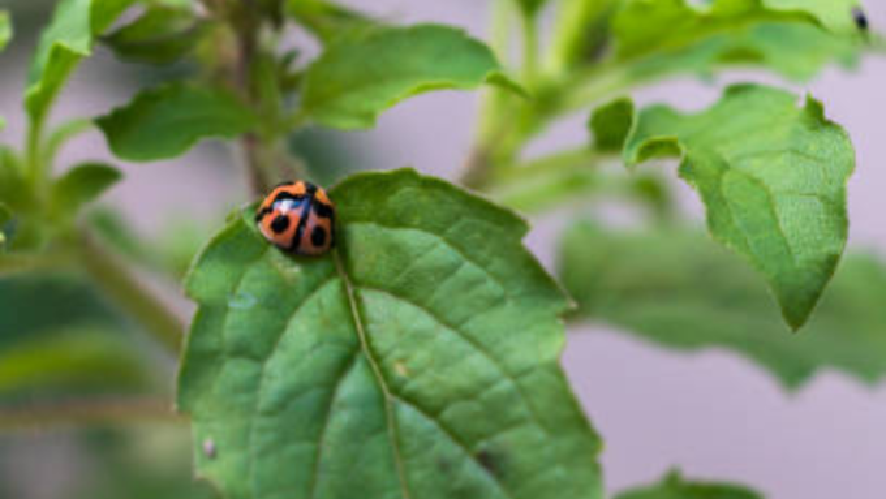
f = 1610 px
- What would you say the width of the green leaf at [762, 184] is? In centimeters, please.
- 1.0 centimetres
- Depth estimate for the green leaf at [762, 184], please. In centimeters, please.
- 9.6 centimetres
